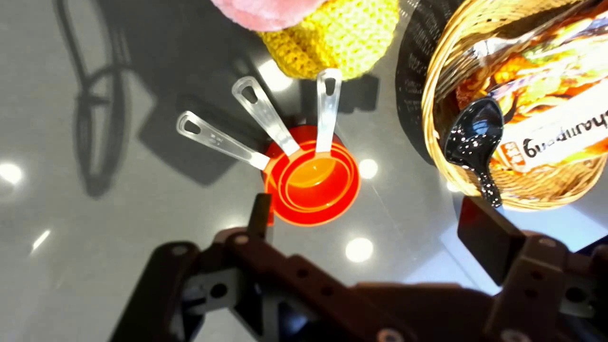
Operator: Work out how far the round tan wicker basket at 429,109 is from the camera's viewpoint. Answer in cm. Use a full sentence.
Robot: The photo places the round tan wicker basket at 429,109 at a depth of 27.7 centimetres.
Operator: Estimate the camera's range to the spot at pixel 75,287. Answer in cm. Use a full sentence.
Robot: From the look of it, the spot at pixel 75,287 is 38.9 centimetres from the camera.
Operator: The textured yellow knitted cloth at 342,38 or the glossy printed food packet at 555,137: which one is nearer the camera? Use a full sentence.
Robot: Between the textured yellow knitted cloth at 342,38 and the glossy printed food packet at 555,137, the one closer to the camera is the textured yellow knitted cloth.
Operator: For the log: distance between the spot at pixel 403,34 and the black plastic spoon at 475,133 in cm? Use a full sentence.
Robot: The segment joining the spot at pixel 403,34 and the black plastic spoon at 475,133 has a length of 11.0 centimetres.
